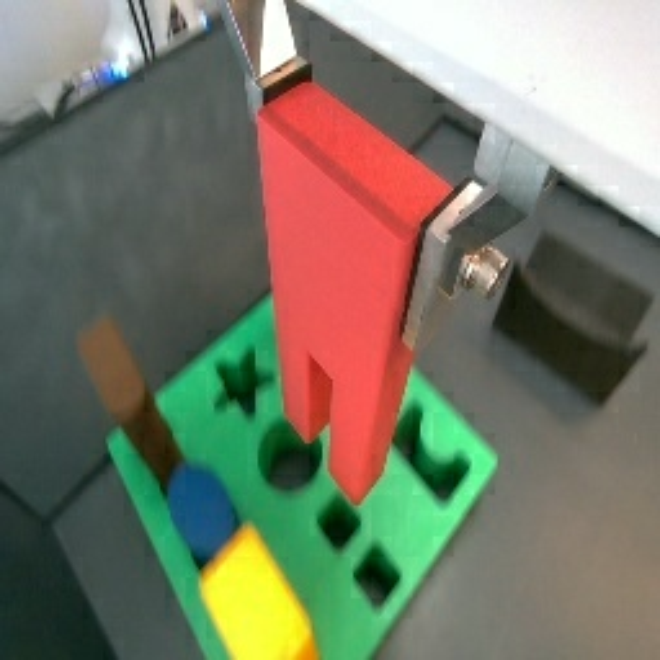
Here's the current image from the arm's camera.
Which is nearest the camera out of the spot at (x=241, y=434) and the spot at (x=638, y=310)?
the spot at (x=241, y=434)
How far away from the viewer does the spot at (x=583, y=460) sit (inches)? Roughly is fine.
around 15 inches
Which object has the greater depth, the spot at (x=336, y=351) or the spot at (x=617, y=460)?
the spot at (x=617, y=460)
Report the point-to-point distance between the spot at (x=583, y=460) and the spot at (x=638, y=310). (in inches) Roughly is fine.
around 6 inches
Depth reading at the spot at (x=27, y=571) (inches)? Roughly is fine.
around 12 inches
